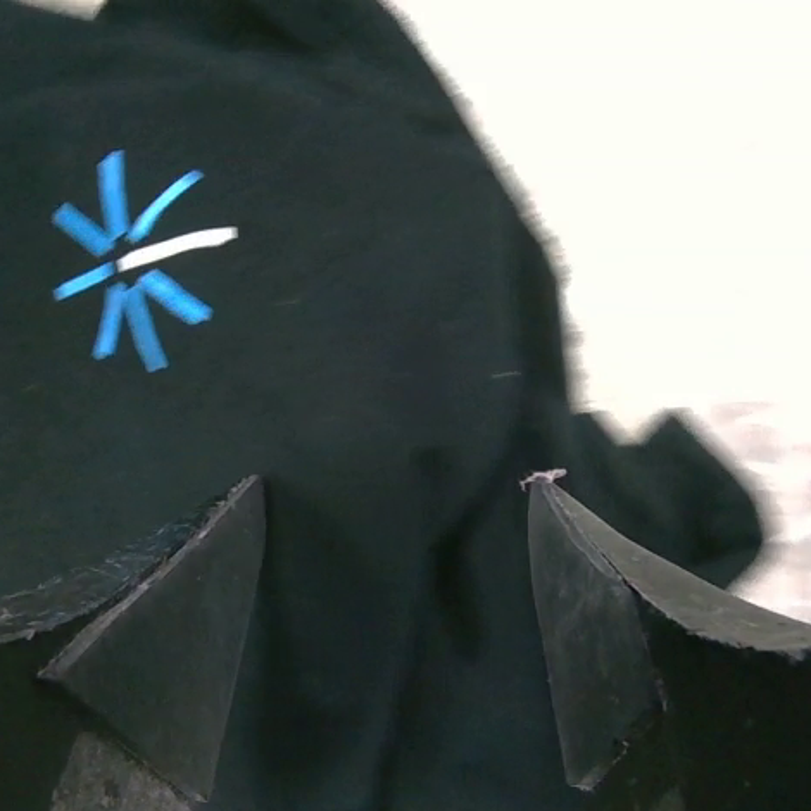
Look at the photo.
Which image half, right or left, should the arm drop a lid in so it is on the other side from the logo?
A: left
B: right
B: right
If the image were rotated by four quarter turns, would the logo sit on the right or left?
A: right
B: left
B: left
